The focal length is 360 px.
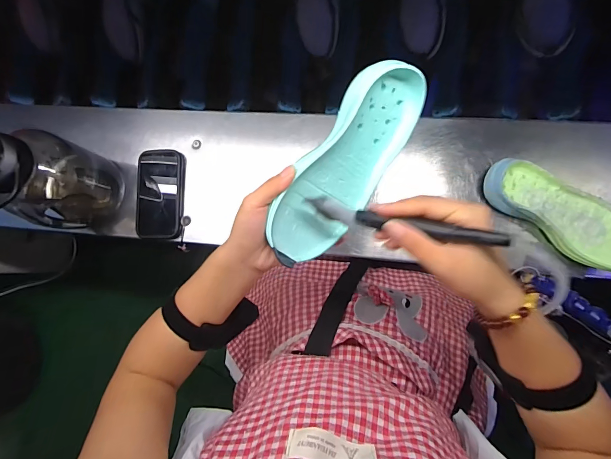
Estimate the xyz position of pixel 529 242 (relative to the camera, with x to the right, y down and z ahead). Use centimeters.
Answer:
(34.0, 1.9, 54.9)

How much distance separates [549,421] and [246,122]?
56.6 cm

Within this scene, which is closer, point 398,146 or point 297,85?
point 398,146

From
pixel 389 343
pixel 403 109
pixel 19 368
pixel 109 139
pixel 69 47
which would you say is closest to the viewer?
pixel 403 109

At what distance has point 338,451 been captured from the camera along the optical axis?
0.859 feet

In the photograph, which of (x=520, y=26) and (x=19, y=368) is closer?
(x=520, y=26)

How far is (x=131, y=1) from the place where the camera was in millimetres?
682

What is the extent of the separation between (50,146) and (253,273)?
1.238 feet

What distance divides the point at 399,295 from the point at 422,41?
1.464 feet

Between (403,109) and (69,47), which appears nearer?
(403,109)

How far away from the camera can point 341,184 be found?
0.378 metres

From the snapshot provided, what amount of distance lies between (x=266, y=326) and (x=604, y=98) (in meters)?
0.692

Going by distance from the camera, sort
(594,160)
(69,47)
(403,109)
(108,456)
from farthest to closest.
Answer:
(69,47) → (594,160) → (403,109) → (108,456)

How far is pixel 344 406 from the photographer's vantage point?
0.300m

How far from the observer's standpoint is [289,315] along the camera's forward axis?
0.525 metres

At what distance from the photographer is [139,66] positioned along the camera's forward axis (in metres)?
0.728

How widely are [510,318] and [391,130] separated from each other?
8.26 inches

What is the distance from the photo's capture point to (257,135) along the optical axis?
2.055 feet

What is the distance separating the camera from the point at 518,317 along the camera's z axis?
276mm

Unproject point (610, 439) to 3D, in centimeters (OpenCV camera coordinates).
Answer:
(24.9, 17.1, 29.5)

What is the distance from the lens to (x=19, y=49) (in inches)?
30.42

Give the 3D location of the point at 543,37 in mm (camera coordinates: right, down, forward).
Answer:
(385, -310, 584)

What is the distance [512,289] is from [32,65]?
978 millimetres
